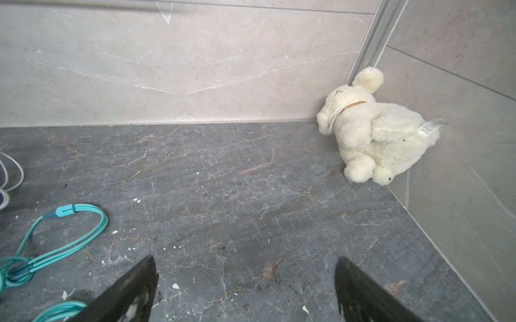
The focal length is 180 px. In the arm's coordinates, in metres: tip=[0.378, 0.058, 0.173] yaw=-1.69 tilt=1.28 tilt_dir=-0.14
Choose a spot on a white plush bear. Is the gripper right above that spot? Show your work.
White plush bear: pixel (377, 131)
Where the gripper would land: (236, 319)
Gap right in the picture ≈ 0.230 m
Gap up in the picture ≈ 0.218 m
Picture right, in the arm's axes = (cos(yaw), sin(yaw)) = (cos(-1.69), sin(-1.69)) = (-0.119, -0.993)
Picture up, in the arm's axes = (-sin(yaw), cos(yaw)) = (0.993, -0.119)
Move = gap right × picture right + gap up × picture up = 0.230 × (-0.119, -0.993) + 0.218 × (0.993, -0.119) = (0.189, -0.254) m
Goal = tip + move = (0.378, 0.058) + (0.189, -0.254) = (0.567, -0.196) m
Distance to move = √(0.189² + (-0.254)²) = 0.317 m
Lined up (within 0.02 m)? 0.317 ≥ 0.02, so no
